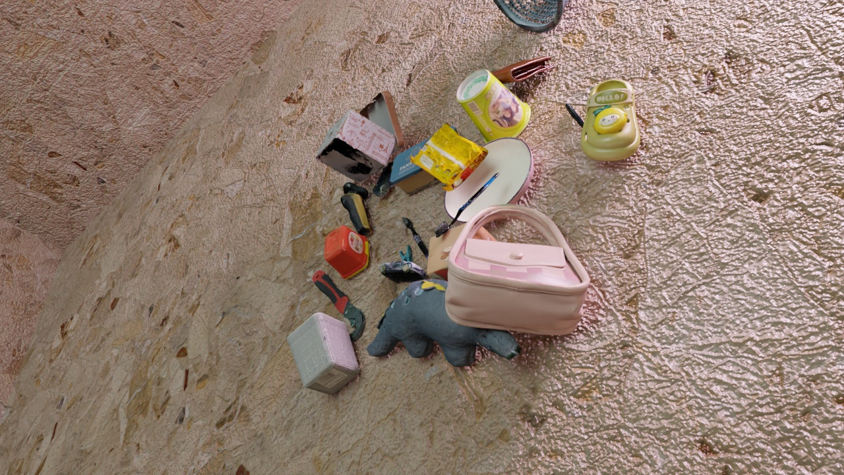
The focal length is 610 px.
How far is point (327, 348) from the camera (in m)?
1.064
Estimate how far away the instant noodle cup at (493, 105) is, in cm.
118.3
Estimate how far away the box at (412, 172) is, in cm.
127.8
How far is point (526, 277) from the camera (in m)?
0.840
